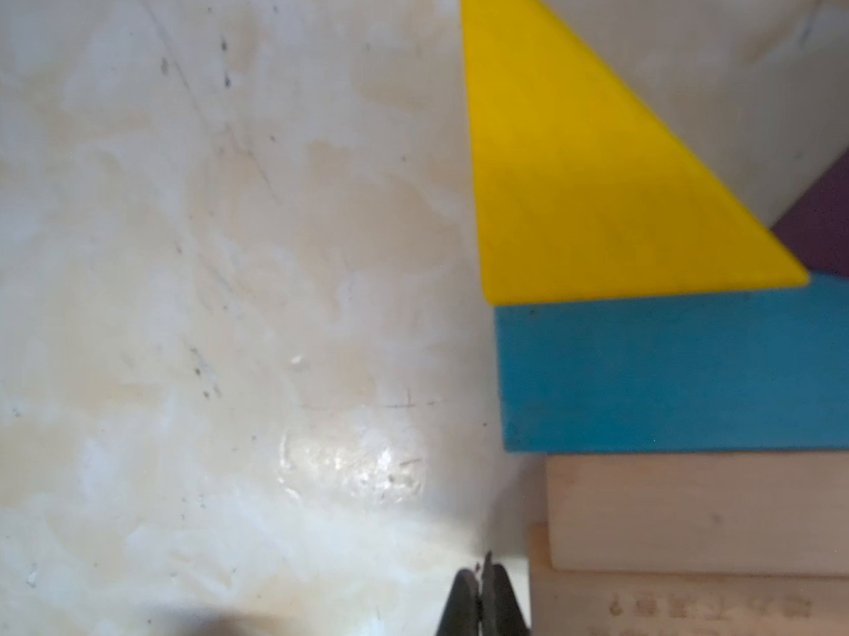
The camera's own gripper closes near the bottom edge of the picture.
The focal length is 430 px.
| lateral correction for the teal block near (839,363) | Right. |
